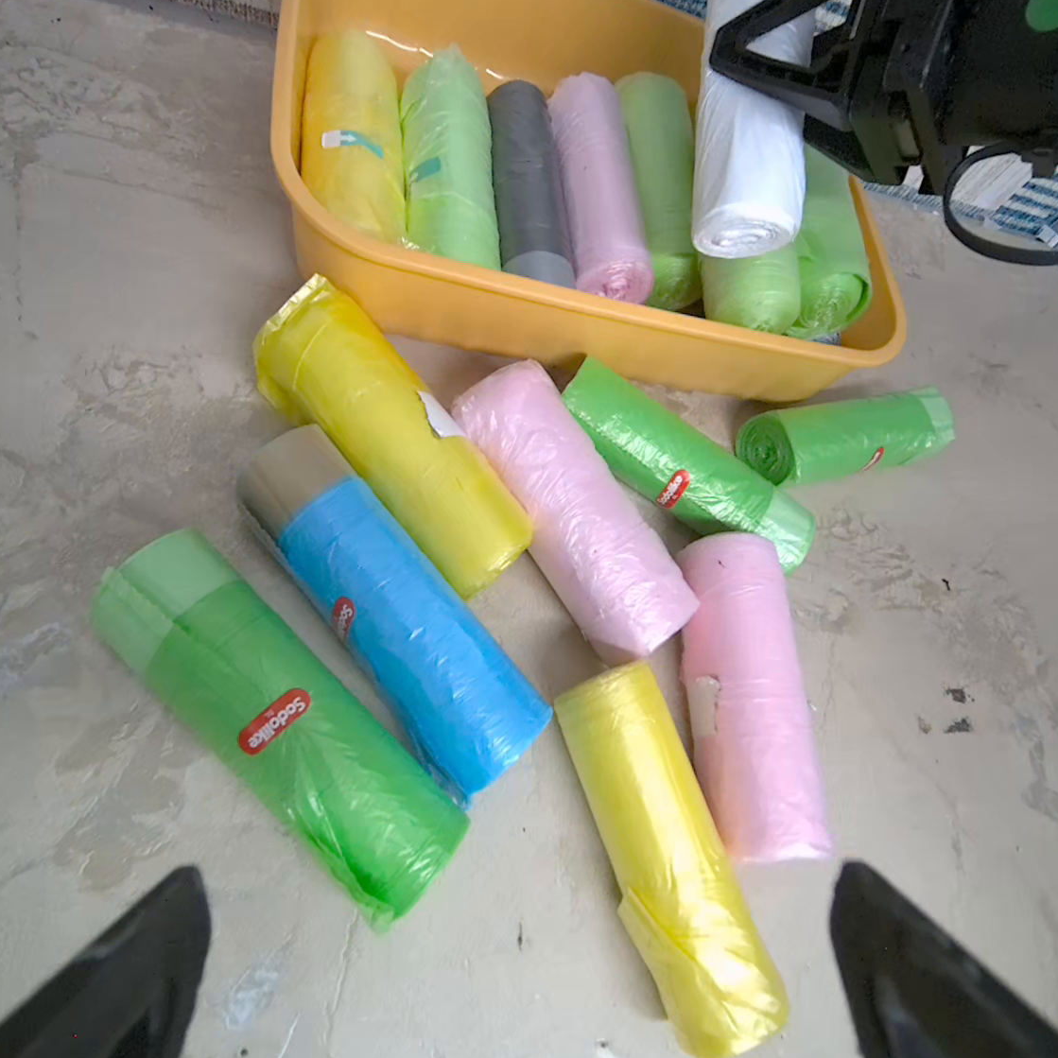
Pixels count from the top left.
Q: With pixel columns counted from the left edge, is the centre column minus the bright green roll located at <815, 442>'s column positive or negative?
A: negative
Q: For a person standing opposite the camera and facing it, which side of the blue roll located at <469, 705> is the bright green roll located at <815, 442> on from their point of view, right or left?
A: left
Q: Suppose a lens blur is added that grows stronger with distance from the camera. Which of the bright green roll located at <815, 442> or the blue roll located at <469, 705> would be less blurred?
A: the blue roll
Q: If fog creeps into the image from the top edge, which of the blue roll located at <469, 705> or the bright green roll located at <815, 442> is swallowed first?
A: the bright green roll
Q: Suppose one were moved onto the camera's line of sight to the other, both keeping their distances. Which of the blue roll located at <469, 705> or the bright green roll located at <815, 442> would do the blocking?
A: the blue roll
